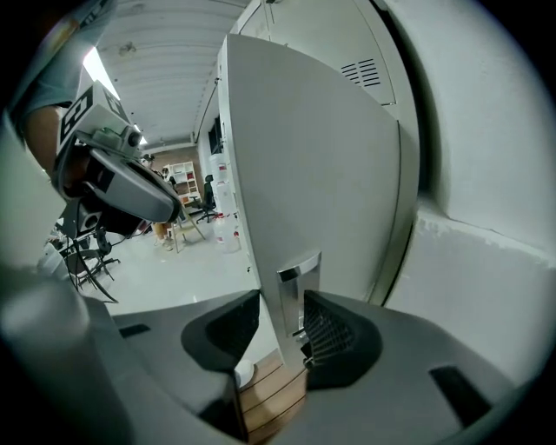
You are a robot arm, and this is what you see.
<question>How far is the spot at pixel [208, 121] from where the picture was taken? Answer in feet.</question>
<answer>Roughly 8.5 feet.</answer>
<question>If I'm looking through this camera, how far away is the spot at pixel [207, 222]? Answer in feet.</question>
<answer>Roughly 9.8 feet from the viewpoint.</answer>
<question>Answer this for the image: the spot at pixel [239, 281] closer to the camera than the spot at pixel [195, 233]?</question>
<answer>Yes</answer>
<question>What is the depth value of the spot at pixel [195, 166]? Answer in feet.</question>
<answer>Maybe 12.6 feet.</answer>
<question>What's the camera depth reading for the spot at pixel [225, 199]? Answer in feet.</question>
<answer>6.2 feet.</answer>
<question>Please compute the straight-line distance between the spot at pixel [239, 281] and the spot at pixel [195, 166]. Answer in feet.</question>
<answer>It comes to 14.7 feet.</answer>
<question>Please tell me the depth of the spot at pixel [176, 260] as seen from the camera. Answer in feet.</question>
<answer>It's about 5.0 feet away.</answer>
